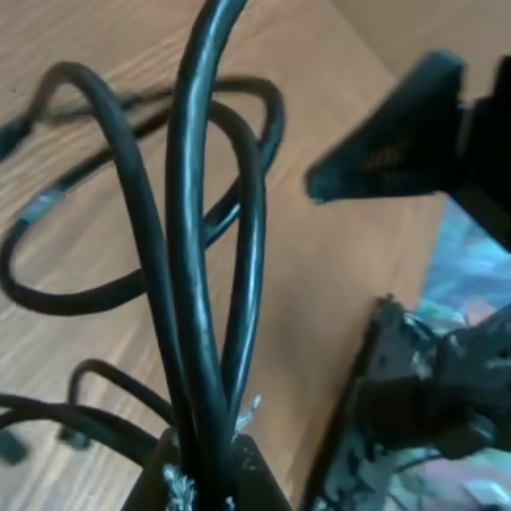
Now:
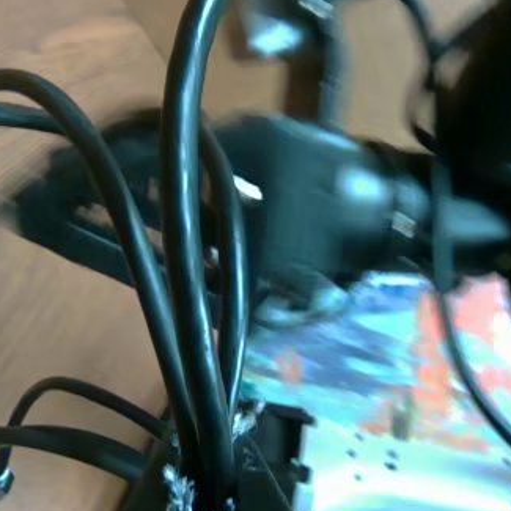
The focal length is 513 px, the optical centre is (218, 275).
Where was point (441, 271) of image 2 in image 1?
moved
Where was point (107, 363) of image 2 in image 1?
[305, 301]
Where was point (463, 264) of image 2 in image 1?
moved
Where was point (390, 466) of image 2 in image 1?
out of view
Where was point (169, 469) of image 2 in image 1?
on the gripper
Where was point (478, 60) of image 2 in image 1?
moved
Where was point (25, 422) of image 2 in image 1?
hidden
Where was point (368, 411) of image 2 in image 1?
out of view
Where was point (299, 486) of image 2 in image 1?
out of view
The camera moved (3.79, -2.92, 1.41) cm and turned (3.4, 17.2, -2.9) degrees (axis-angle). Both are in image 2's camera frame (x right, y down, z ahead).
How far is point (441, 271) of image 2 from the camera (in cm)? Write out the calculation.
Same point in image 1: it moved, so can't triangulate
Estimated depth ~ 20.0 cm
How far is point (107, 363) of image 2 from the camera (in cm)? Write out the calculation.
Same point in image 1: (305, 301)
Lens distortion: small
Corrected for the turn = (305, 301) rotated by (-3.4, -17.2, 2.9) degrees = (148, 332)
Parallax in x = 148 - 107 = 41 px
Pixels from centre = 148 - 218 = -70 px
Depth = (focal length * move right - pixels from centre * move ahead) / parallax = (513 * 3.79 - (-70) * 1.41) / 41 = (1944.27 - (-98.7)) / 41 = 2042.97 / 41 = 49.8 cm
